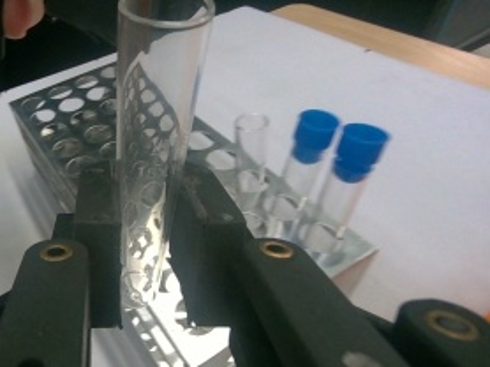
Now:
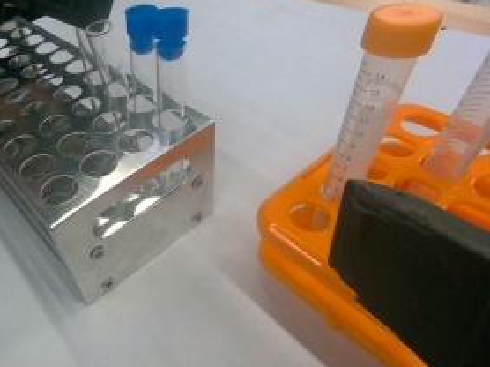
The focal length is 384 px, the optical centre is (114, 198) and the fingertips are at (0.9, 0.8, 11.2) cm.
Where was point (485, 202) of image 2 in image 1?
out of view
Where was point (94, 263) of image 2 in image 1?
out of view
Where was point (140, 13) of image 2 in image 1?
[316, 121]
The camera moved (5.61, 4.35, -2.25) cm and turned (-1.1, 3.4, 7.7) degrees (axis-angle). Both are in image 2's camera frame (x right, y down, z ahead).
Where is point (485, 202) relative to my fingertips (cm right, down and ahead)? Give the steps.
Same point in image 1: out of view, so can't triangulate
Depth by eye ≈ 16.4 cm
Right of the camera ≈ 16.0 cm
Down from the camera ≈ 0.1 cm
Offset = (right, down, depth) - fingertips = (16.0, 0.1, 16.4) - (0.9, 0.8, 11.2) = (15.1, -0.7, 5.2) cm
Between the fingers? no
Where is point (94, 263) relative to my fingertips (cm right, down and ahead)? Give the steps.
Same point in image 1: out of view, so can't triangulate
Depth by eye ≈ 20.1 cm
Right of the camera = (x - centre x) · depth / focal length = (94 - 114) · 20.1 / 384 = -1.0 cm
Down from the camera = (y - centre y) · depth / focal length = (263 - 198) · 20.1 / 384 = 3.4 cm
Offset = (right, down, depth) - fingertips = (-1.0, 3.4, 20.1) - (0.9, 0.8, 11.2) = (-1.9, 2.6, 8.9) cm
Between the fingers? no
